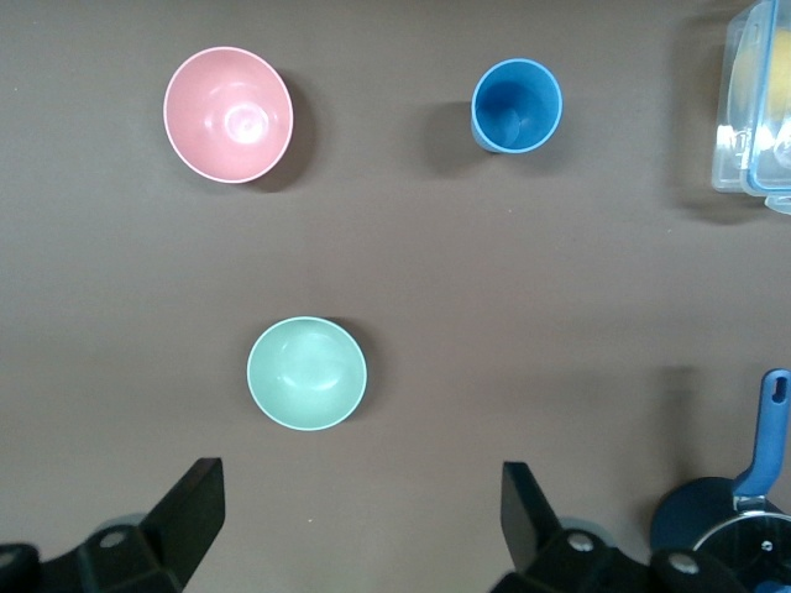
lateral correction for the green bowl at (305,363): left
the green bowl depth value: 59 centimetres
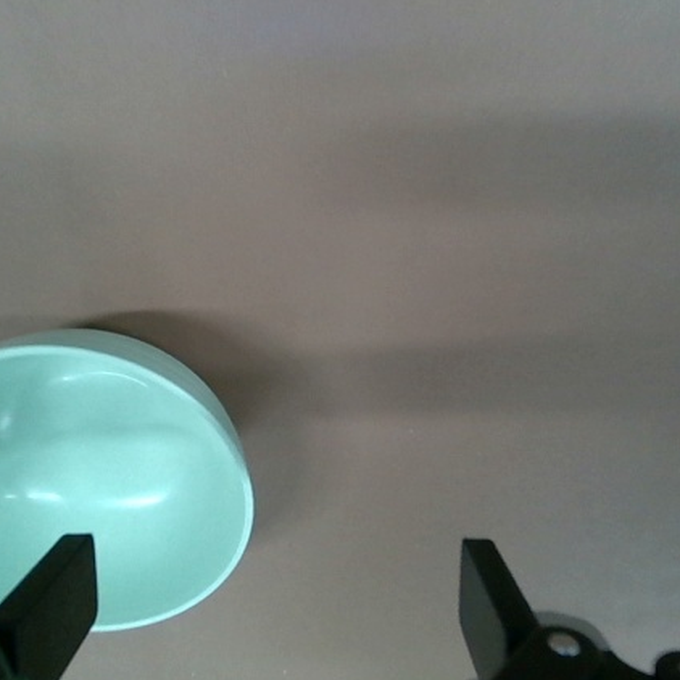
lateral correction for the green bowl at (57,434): left
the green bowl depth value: 28 centimetres
